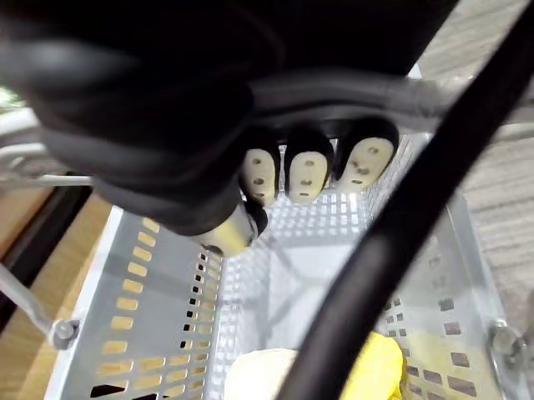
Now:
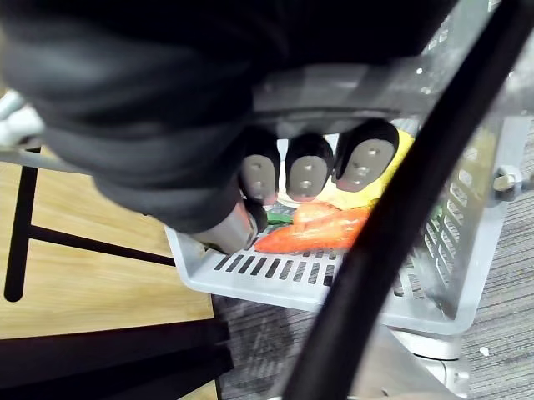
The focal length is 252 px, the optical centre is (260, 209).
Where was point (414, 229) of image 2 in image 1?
on the gripper
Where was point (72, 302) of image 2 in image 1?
out of view
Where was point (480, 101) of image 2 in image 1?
on the gripper
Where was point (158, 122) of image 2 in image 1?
on the gripper
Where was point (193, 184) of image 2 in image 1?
on the gripper
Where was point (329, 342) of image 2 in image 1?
on the gripper
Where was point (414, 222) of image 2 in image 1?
on the gripper
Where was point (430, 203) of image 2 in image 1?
on the gripper
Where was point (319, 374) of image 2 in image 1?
on the gripper
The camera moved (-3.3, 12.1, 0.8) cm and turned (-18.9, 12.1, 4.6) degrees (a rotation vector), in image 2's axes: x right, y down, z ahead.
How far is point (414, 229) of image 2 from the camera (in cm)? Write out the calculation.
Same point in image 1: it moves with the camera, so can't triangulate
Depth ≈ 5.2 cm
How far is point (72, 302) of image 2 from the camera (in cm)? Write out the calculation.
Same point in image 1: out of view, so can't triangulate
Depth ≈ 39.0 cm
